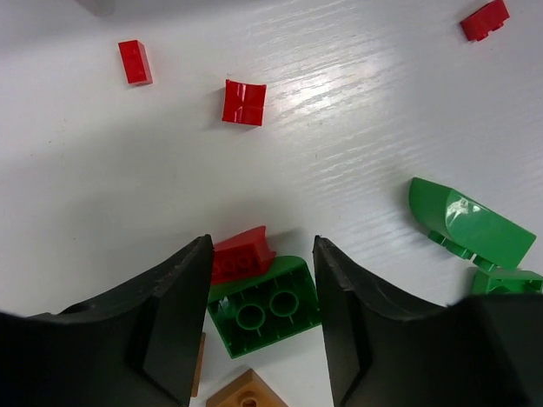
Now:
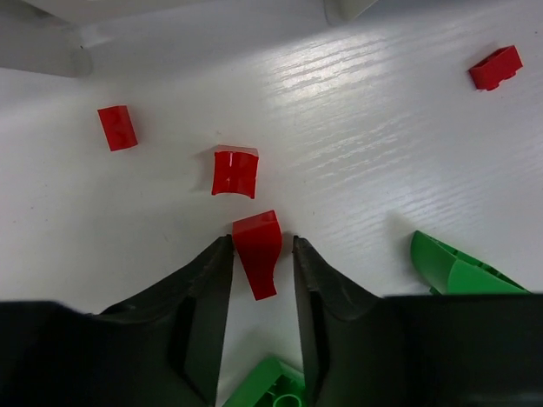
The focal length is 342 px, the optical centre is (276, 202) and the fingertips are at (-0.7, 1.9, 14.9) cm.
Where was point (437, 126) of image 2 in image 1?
[431, 75]
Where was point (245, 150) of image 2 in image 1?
[253, 83]
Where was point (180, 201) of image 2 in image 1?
[191, 138]
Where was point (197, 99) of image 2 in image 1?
[209, 41]
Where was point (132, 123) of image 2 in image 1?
[148, 60]
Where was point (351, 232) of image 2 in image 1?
[352, 178]
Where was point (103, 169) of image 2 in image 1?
[120, 105]
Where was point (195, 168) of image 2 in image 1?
[205, 107]
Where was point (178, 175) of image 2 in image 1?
[190, 113]
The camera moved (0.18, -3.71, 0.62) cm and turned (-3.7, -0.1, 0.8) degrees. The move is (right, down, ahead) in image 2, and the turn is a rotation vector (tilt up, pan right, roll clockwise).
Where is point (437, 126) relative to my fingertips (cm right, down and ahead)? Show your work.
Match in image 1: (431, 75)
Lens distortion: small
Corrected for the turn = (431, 75) rotated by (3.7, 0.1, -0.8) degrees = (434, 47)
Shift in y = 47 − 126 = -79 px
Pixels from centre = 47 − 202 = -155 px
Depth = (focal length × move down − pixels from centre × move ahead) / shift = (342 × (-3.71) − (-155) × 0.62) / (-79) = (-1268.82 − (-96.1)) / (-79) = -1172.72 / (-79) = 14.8 cm
Right of the camera = (x − centre x) × depth / focal length = (437 − 276) × 14.8 / 342 = 7.0 cm
Down from the camera = (y − centre y) × depth / focal length = (126 − 202) × 14.8 / 342 = -3.3 cm
From the fingertips = (right, down, depth) − fingertips = (7.0, -3.3, 14.8) − (-0.7, 1.9, 14.9) = (7.7, -5.2, -0.1) cm
Would the fingertips close on that exact spot? no
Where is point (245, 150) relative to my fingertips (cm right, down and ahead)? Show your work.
Match in image 1: (253, 83)
Lens distortion: small
Corrected for the turn = (253, 83) rotated by (3.7, 0.1, -0.8) degrees = (251, 58)
Shift in y = 58 − 150 = -92 px
Pixels from centre = 58 − 202 = -144 px
Depth = (focal length × move down − pixels from centre × move ahead) / shift = (342 × (-3.71) − (-144) × 0.62) / (-92) = (-1268.82 − (-89.28)) / (-92) = -1179.54 / (-92) = 12.8 cm
Right of the camera = (x − centre x) × depth / focal length = (245 − 276) × 12.8 / 342 = -1.2 cm
Down from the camera = (y − centre y) × depth / focal length = (150 − 202) × 12.8 / 342 = -1.9 cm
From the fingertips = (right, down, depth) − fingertips = (-1.2, -1.9, 12.8) − (-0.7, 1.9, 14.9) = (-0.5, -3.8, -2.1) cm
Would the fingertips close on that exact spot? no
